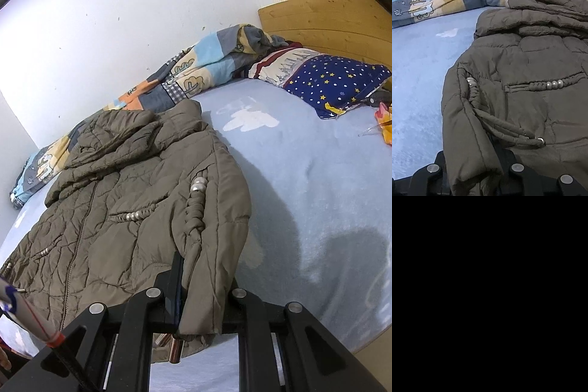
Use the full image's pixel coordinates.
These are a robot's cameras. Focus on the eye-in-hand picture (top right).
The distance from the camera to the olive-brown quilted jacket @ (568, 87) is 20.7 centimeters.
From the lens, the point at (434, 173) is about 7.2 centimeters away.
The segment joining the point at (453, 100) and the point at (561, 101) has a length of 14.1 centimeters.
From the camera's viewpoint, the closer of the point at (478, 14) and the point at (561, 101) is the point at (561, 101).
